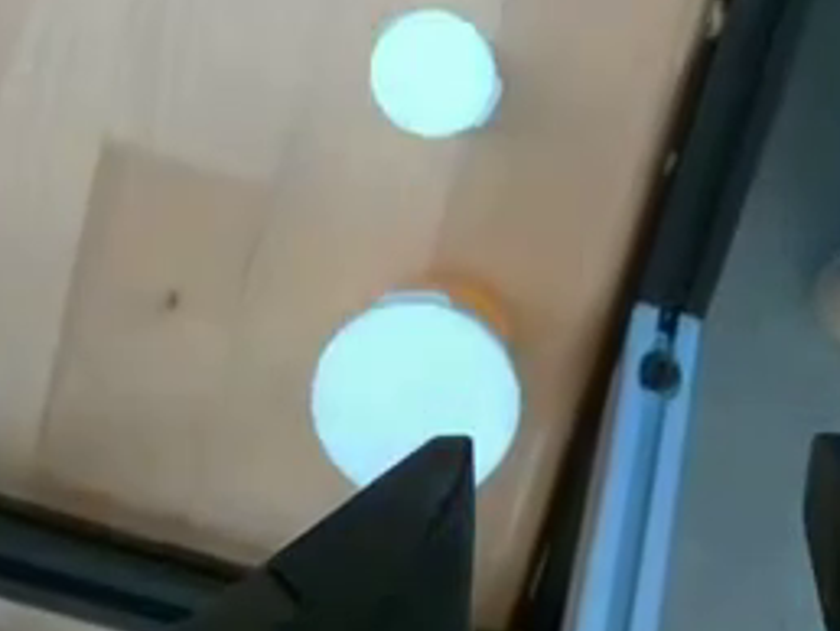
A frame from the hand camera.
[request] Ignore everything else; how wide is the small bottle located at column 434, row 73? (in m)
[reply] Roughly 0.027 m
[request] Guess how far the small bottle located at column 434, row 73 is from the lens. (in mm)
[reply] Roughly 221 mm
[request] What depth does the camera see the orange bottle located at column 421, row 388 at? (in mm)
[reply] Roughly 228 mm
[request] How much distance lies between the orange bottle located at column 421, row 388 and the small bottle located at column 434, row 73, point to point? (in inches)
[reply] Roughly 2.6 in
